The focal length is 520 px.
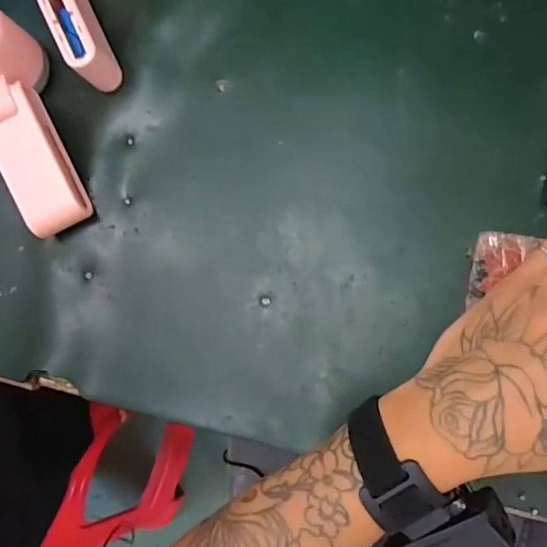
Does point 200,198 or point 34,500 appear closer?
point 200,198

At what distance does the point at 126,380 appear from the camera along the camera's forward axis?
36.9 cm

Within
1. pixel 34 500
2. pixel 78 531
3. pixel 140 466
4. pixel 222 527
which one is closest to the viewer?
pixel 222 527

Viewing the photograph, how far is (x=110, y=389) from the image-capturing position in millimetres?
368

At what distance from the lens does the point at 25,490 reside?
62.3 centimetres

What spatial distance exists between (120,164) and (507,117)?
0.276m

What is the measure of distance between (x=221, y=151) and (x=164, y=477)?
0.733 meters

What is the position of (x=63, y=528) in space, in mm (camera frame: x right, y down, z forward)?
(-282, 348, 749)

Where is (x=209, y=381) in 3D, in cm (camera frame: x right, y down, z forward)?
(-4.2, 7.4, 36.7)

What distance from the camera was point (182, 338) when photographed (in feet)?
1.216

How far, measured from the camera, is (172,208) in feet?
1.275

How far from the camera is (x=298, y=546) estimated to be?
27.1 cm

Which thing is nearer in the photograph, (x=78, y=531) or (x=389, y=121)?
(x=389, y=121)

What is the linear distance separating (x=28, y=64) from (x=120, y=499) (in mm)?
982

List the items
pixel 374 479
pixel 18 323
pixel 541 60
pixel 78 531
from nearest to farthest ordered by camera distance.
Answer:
pixel 374 479 < pixel 541 60 < pixel 18 323 < pixel 78 531

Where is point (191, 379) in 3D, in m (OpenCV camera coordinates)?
(-0.055, 0.073, 0.367)

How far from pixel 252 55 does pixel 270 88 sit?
3.0 centimetres

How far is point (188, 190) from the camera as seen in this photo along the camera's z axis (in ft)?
1.273

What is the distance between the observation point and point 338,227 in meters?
0.360

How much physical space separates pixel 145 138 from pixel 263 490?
10.17 inches

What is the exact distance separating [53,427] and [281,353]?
0.402 meters

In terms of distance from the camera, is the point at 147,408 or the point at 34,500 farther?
the point at 34,500

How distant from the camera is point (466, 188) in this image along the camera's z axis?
340 mm
